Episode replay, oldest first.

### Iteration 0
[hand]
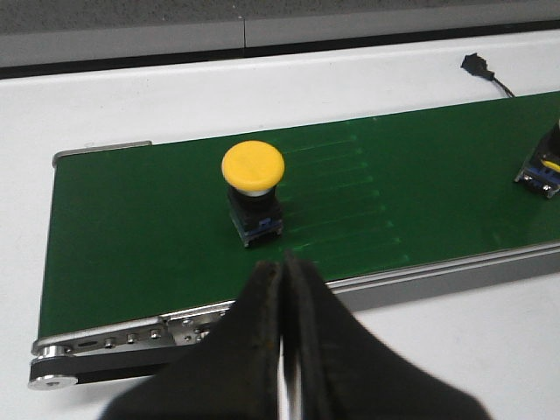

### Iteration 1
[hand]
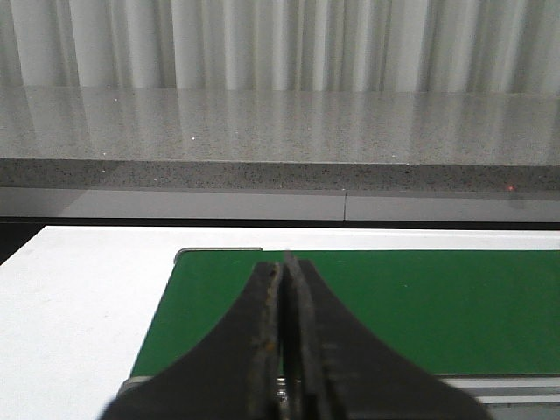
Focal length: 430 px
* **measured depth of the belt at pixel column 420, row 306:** 32.7 centimetres.
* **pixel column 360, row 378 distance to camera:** 6.4 centimetres.
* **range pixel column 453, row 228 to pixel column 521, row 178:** 10.7 centimetres.
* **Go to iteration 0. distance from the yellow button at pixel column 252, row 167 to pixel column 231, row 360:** 18.8 centimetres.
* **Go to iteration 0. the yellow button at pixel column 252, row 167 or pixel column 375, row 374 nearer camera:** Pixel column 375, row 374.
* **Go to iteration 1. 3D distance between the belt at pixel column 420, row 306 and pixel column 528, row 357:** 7.5 centimetres.
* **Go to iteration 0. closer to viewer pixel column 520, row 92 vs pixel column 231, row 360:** Pixel column 231, row 360.
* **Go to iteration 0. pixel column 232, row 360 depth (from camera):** 6.9 centimetres.
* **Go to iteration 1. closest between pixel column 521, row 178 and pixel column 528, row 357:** Pixel column 528, row 357.
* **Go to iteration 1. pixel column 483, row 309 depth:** 32.4 centimetres.
